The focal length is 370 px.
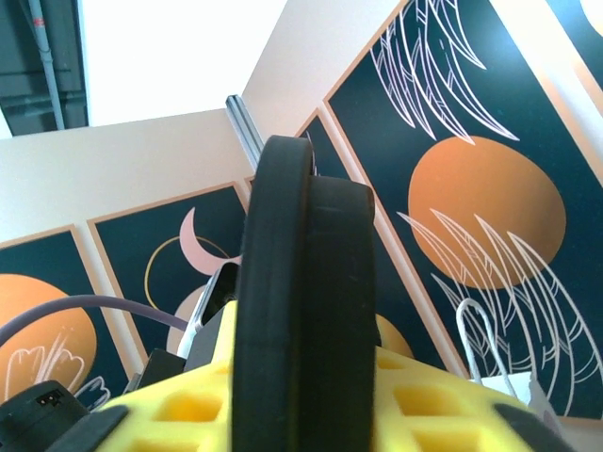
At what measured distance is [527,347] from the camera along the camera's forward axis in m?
0.527

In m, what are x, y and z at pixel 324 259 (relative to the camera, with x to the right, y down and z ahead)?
(0.004, 0.005, 0.068)

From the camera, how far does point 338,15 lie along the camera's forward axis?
2.036 feet

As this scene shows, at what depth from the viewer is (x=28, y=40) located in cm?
234.3

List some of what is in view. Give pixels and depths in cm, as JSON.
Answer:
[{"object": "lid", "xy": [301, 282], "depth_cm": 6.4}]

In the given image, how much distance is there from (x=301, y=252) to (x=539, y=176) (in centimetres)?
48.5

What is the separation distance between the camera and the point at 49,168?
72.5 cm

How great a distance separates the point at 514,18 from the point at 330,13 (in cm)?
31.9

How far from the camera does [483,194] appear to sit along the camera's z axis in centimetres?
51.2

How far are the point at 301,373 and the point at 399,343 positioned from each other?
74.1cm

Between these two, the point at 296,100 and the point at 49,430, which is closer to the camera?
the point at 49,430

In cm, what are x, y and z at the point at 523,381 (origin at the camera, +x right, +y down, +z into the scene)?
(20.3, 13.9, 33.6)

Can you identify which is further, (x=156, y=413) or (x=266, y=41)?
(x=266, y=41)

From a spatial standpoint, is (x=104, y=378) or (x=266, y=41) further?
(x=266, y=41)

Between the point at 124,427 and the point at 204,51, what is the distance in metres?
1.033

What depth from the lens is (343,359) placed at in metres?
0.062

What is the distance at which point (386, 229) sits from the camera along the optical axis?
0.682 m

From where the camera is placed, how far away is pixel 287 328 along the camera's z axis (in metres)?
0.059
